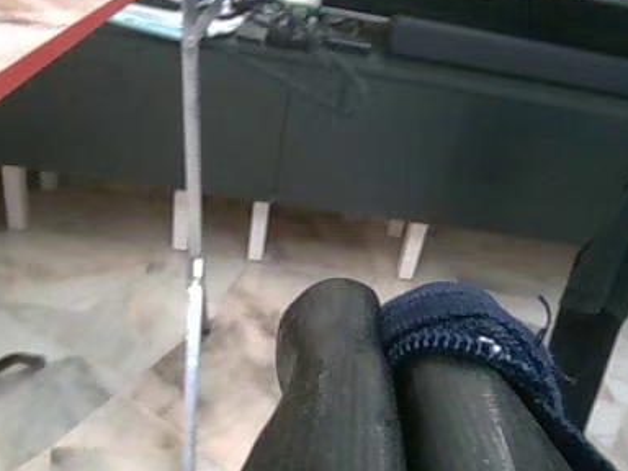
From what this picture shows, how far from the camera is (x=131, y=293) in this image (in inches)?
57.57

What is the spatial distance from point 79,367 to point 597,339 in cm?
90.1

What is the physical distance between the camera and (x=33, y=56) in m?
0.54

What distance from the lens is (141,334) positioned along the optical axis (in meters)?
1.33

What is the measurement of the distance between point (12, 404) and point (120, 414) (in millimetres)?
180

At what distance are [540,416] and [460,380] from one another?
0.01m

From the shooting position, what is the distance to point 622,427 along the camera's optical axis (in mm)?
1305

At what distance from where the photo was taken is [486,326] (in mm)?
75

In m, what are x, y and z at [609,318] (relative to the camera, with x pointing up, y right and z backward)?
(-0.117, 0.419, -0.911)

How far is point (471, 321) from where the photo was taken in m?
0.08

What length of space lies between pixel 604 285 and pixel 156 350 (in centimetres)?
83.6

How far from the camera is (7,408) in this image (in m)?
1.10

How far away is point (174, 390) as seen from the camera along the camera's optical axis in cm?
120.5

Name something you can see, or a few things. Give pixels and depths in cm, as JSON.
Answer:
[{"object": "cloth", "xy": [466, 347], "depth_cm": 7.3}]

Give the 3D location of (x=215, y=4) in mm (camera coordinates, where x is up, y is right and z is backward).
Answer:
(282, -120, -834)

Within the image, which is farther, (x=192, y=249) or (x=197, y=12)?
(x=192, y=249)
